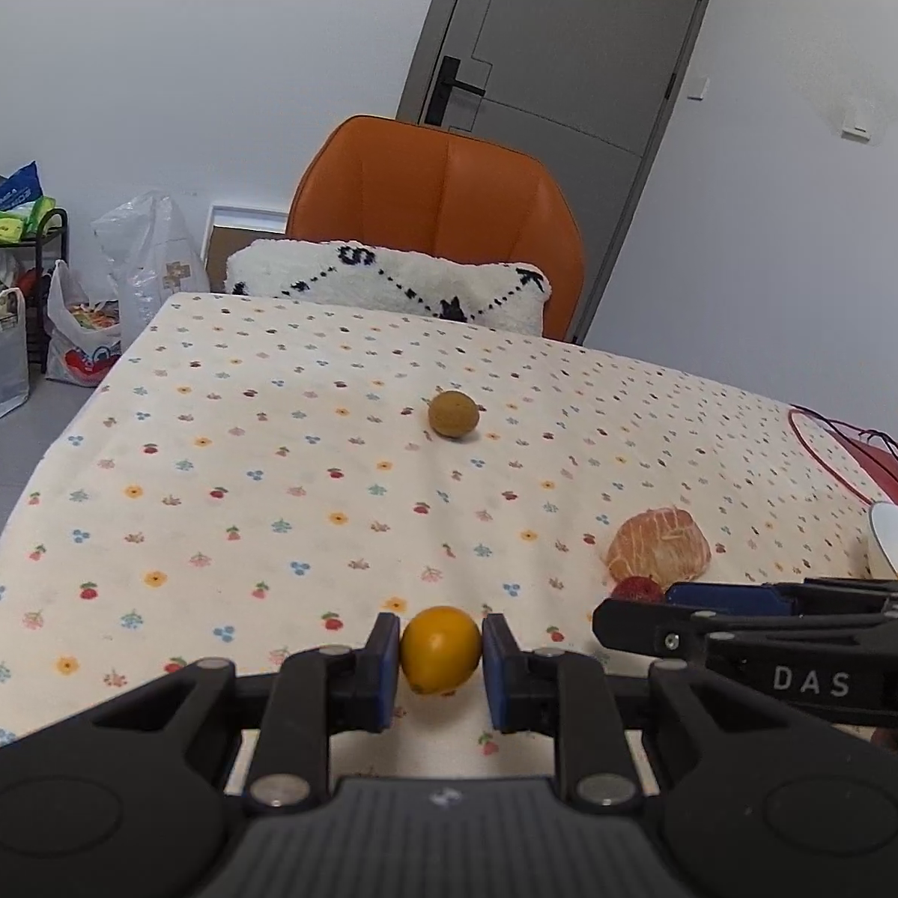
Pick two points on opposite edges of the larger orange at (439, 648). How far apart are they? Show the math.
Real size ≈ 2.3 cm
Endpoints: (436, 607), (444, 690)
Size in pixels = √((444 − 436)² + (690 − 607)²) = 83 px
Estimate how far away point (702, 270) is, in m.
1.423
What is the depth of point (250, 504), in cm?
22.3
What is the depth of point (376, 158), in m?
0.714
